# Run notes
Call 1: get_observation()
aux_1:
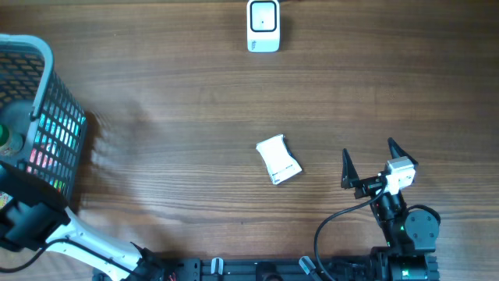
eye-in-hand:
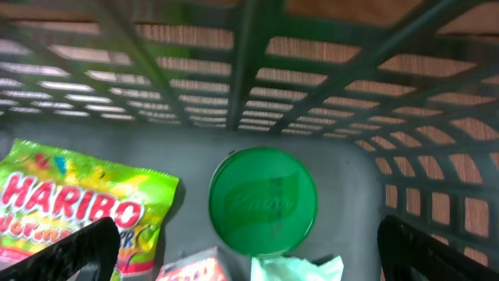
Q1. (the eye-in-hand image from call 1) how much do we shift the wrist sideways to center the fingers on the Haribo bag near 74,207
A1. It comes to 13.6 centimetres to the left.

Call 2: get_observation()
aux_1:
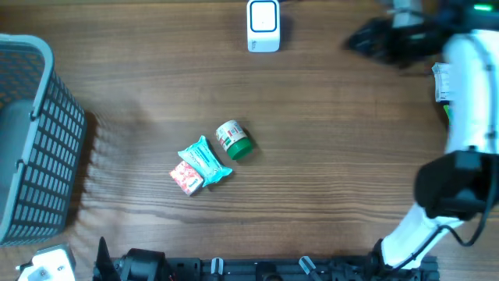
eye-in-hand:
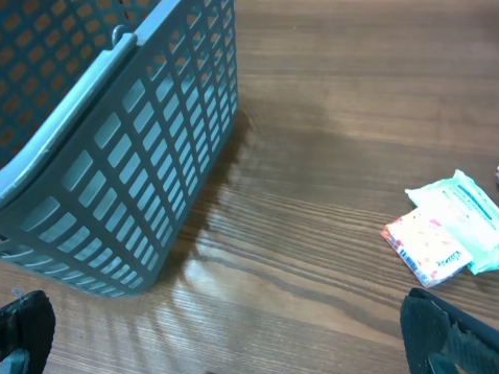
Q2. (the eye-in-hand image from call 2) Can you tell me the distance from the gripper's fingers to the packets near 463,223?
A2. It measures 36.8 centimetres.

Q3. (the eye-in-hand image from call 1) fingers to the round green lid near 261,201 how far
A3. The gap is 5.4 centimetres.

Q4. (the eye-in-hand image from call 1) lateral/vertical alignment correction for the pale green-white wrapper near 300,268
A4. Just 4.4 centimetres to the right and 12.2 centimetres down.

